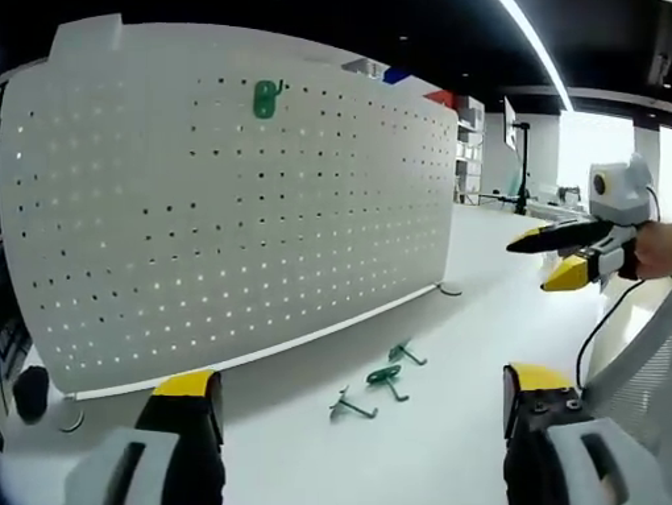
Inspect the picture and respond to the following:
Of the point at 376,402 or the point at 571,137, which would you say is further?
the point at 571,137

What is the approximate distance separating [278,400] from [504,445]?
0.808 feet

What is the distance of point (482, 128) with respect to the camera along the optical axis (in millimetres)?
4324

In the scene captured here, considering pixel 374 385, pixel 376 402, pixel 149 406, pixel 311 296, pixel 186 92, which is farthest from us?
pixel 311 296

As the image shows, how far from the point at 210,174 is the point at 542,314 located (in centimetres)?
58.8

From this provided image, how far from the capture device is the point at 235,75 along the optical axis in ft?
0.777

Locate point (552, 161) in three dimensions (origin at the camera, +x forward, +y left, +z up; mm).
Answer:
(3769, -3942, 1655)

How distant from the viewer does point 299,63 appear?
0.894ft

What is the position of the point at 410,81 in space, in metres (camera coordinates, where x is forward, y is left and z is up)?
(3.534, -1.079, 2.589)

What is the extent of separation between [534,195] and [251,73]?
169.28 inches

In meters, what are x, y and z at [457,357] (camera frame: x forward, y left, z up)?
(0.341, -0.166, -0.148)

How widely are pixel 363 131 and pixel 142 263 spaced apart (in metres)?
0.316

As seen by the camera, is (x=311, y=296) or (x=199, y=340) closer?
(x=199, y=340)

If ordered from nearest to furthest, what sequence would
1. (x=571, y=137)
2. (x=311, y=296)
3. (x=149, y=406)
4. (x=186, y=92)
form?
1. (x=149, y=406)
2. (x=186, y=92)
3. (x=311, y=296)
4. (x=571, y=137)

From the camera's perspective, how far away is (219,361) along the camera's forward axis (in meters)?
0.315

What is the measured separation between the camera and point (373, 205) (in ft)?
1.321

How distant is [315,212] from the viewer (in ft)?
1.136

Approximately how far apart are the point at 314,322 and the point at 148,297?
0.229m

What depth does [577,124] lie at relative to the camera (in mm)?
3197

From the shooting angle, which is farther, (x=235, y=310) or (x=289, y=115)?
(x=235, y=310)

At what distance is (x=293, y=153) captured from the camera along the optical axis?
0.306 meters

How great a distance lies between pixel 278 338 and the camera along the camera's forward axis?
1.185 feet

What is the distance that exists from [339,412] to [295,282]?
0.169 m
